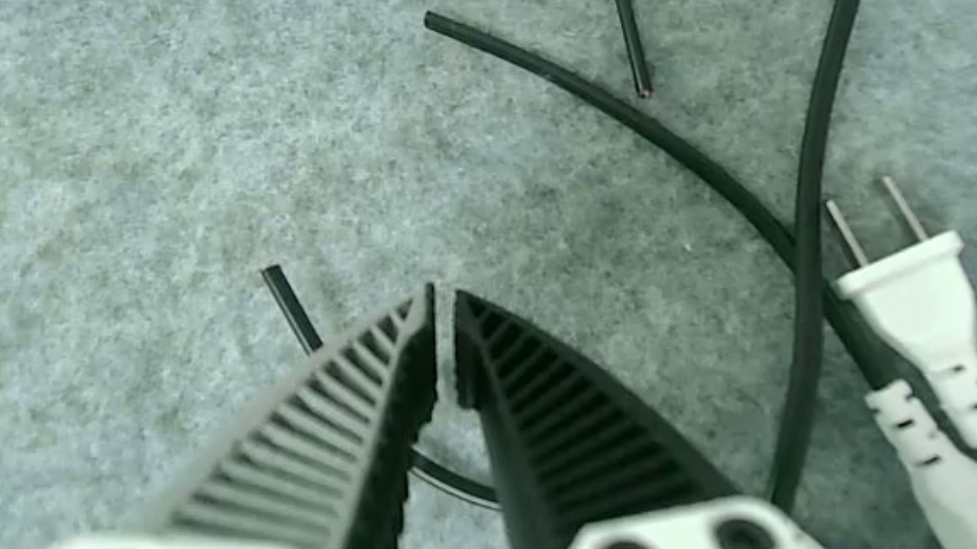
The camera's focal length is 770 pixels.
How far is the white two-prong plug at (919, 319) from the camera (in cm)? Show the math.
True size ~ 1.8 cm
Edges: (890, 345), (967, 278)
Size in the image = sqrt((967 - 890)**2 + (345 - 278)**2) = 102 px
Depth = focal length * true size / size in the image = 770 * 1.8 / 102 = 13.6 cm
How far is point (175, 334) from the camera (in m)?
0.170
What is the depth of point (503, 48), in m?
0.167
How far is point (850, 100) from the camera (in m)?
0.155
